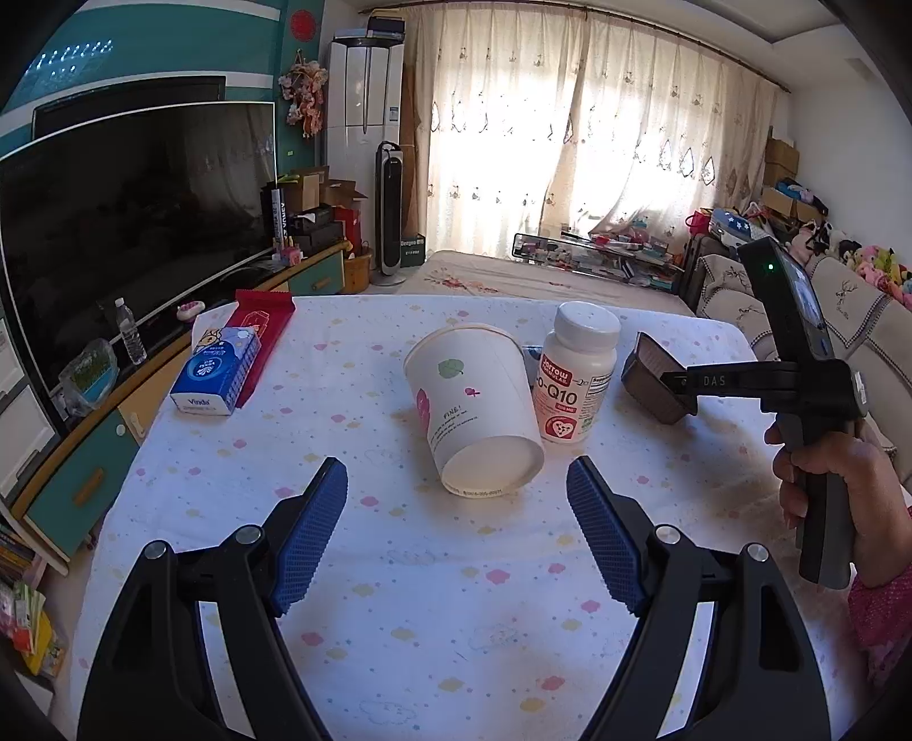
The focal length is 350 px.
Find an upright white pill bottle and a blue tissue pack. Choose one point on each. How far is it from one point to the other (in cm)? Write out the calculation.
Upright white pill bottle: at (576, 379), depth ≈ 18.9 cm
Blue tissue pack: at (220, 371), depth ≈ 21.3 cm
Offset in the image plane ≈ 23.8 cm
Depth offset = 21.3 − 18.9 = 2.4 cm
Distance = √(offset in the image plane² + depth offset²) = √(23.8² + 2.4²) = 23.9 cm
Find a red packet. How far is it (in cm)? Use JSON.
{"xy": [265, 331], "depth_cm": 27.9}
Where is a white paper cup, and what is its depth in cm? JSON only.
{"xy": [476, 408], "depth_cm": 16.6}
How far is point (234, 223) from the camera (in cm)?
135.3
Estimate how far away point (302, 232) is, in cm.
161.9
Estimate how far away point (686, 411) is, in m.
0.221
